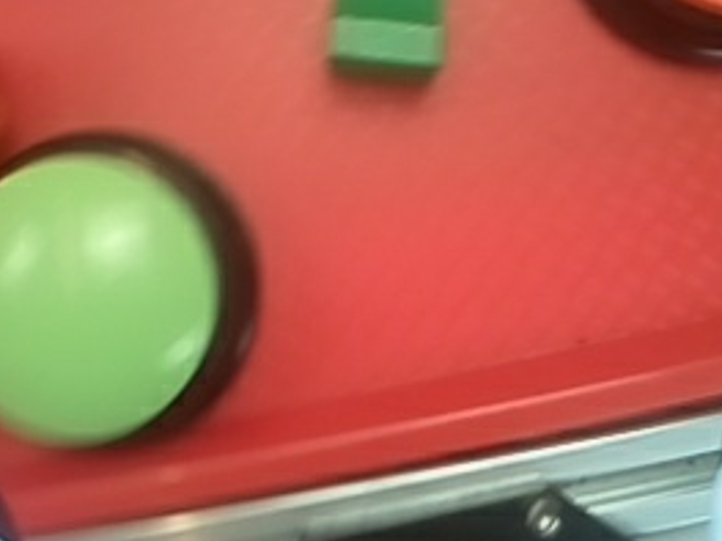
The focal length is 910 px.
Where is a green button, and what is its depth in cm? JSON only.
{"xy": [80, 297], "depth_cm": 22.0}
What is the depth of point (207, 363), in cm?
23.0
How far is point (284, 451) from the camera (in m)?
0.242
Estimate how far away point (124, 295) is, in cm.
22.1
